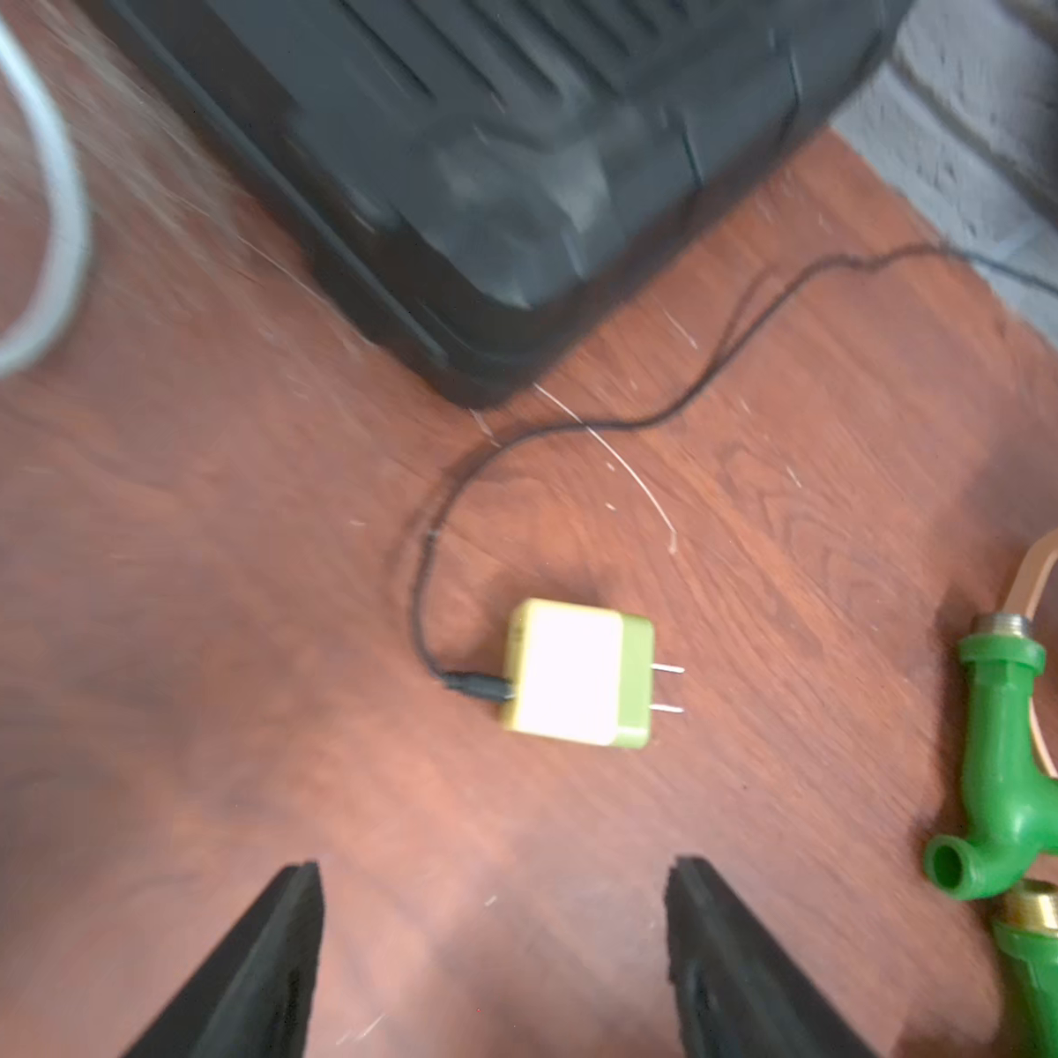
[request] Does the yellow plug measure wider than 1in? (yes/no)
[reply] yes
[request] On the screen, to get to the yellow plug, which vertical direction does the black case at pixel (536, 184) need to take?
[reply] down
